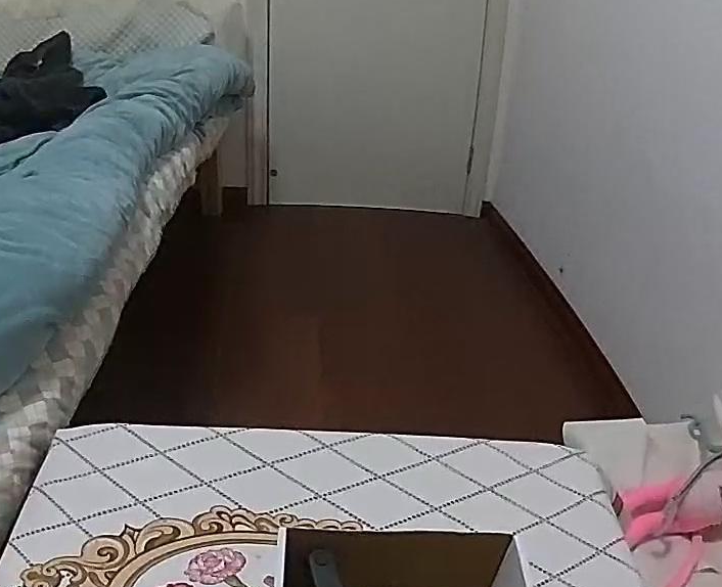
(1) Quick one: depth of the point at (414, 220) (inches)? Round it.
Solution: It's about 98in away.
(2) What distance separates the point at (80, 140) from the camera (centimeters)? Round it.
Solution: The camera is 108cm from the point at (80, 140).
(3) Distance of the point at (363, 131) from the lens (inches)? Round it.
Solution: Around 94in.
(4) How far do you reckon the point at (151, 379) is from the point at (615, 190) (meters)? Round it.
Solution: Close to 1.25m.
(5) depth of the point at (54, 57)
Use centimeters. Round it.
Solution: 166cm, roughly.
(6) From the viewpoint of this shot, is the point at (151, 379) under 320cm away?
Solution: Yes.
